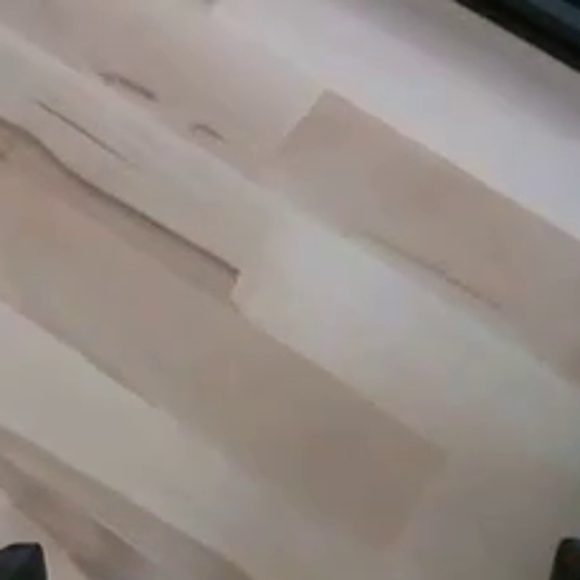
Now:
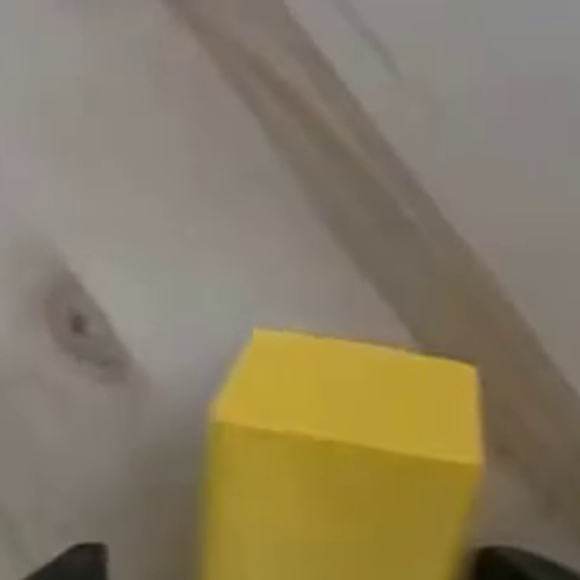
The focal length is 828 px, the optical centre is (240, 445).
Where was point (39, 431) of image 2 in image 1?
out of view
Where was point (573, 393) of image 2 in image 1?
out of view
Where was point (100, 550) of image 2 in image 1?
on the gripper
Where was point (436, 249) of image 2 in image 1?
out of view
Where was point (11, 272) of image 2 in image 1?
out of view
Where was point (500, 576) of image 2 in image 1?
on the gripper
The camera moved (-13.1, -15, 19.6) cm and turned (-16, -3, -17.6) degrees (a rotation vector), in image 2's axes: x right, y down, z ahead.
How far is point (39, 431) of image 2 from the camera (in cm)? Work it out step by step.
Same point in image 1: out of view, so can't triangulate
Estimated depth ~ 9.7 cm
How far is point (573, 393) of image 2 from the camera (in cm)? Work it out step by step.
Same point in image 1: out of view, so can't triangulate
Estimated depth ~ 8.8 cm
